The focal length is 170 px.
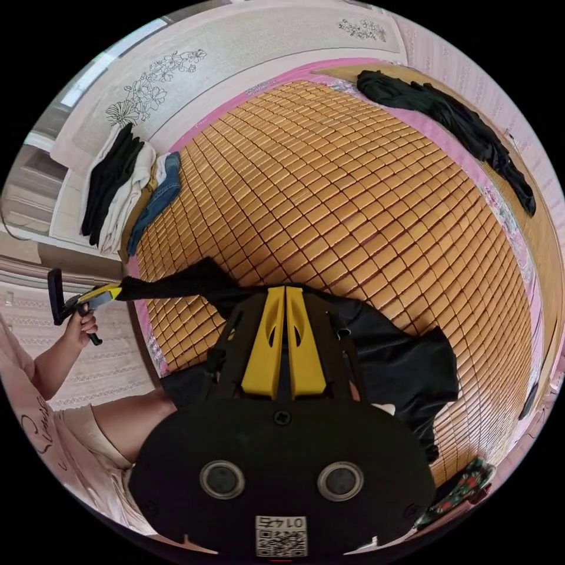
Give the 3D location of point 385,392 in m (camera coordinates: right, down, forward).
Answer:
(0.201, 0.204, 0.249)

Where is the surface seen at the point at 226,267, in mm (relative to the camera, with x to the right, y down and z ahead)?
(-123, -45, 348)

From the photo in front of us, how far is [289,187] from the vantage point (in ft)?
1.062

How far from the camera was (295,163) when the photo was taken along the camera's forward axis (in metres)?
0.325

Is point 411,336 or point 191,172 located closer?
point 411,336

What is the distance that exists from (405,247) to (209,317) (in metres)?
0.433

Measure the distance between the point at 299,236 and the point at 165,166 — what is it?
1.854ft

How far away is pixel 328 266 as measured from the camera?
29.1 centimetres

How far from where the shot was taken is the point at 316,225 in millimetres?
302

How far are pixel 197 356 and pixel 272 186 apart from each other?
1.441 feet

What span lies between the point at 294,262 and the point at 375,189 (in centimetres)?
23.3

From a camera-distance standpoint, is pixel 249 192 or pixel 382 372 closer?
pixel 382 372

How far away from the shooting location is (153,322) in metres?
0.418

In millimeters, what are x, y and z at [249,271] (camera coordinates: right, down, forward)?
(-68, -35, 332)

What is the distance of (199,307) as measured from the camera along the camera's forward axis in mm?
362

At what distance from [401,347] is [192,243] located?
20.38 inches

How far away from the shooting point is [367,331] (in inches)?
10.47

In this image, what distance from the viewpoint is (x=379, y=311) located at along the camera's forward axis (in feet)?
0.858

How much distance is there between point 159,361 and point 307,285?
515 mm

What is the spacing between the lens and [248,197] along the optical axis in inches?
13.75
